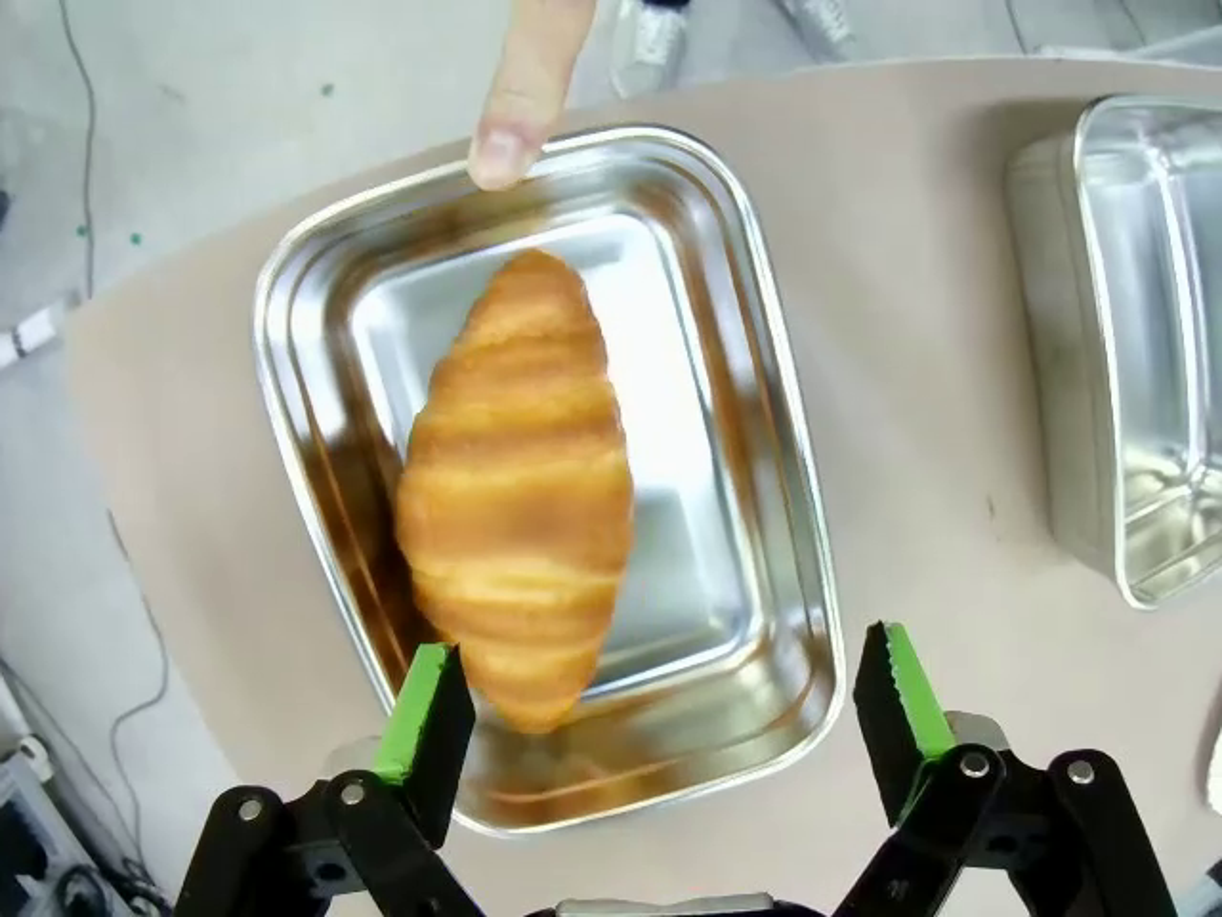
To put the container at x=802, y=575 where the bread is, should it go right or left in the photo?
left
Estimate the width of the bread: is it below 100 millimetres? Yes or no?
yes
